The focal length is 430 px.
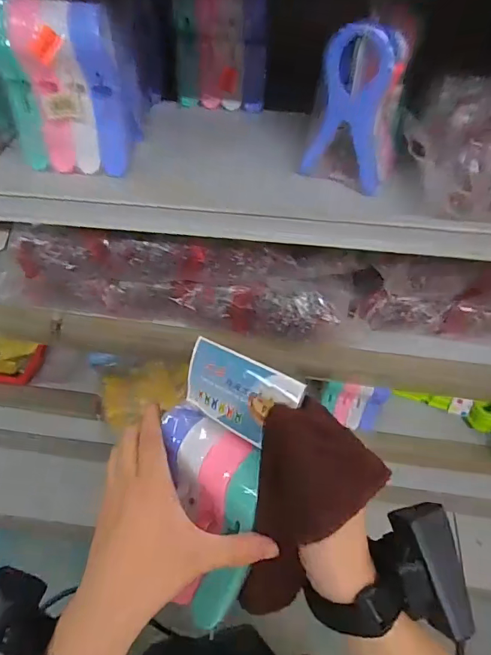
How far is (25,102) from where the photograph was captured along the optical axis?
380 mm

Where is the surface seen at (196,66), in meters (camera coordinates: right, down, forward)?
(-0.054, -0.288, 0.479)

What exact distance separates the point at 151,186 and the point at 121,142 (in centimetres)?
7.4

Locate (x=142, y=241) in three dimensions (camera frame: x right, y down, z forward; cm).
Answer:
(-11.4, -9.6, 48.3)

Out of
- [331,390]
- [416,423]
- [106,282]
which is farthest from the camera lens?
[416,423]

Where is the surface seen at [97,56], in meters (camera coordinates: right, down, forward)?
(-0.119, -0.218, 0.349)

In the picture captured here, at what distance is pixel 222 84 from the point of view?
0.490m

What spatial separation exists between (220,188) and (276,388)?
279mm

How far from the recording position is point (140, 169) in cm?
46.0

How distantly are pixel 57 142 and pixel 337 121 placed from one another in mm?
251

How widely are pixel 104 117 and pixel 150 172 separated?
86mm

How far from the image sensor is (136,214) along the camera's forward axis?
47.6 cm

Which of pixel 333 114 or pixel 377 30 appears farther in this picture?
pixel 333 114

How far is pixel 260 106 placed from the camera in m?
0.498

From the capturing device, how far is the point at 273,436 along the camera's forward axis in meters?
0.258

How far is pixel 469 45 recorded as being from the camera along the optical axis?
1.585 ft

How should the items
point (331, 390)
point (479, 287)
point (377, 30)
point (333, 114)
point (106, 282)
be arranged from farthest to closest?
point (331, 390) → point (106, 282) → point (479, 287) → point (333, 114) → point (377, 30)

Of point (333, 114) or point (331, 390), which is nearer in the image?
point (333, 114)

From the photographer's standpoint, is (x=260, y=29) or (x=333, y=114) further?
(x=260, y=29)

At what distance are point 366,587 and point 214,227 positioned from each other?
1.185 ft

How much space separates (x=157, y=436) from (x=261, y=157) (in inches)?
12.53

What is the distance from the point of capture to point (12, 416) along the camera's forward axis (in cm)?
164.6

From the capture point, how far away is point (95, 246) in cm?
49.5
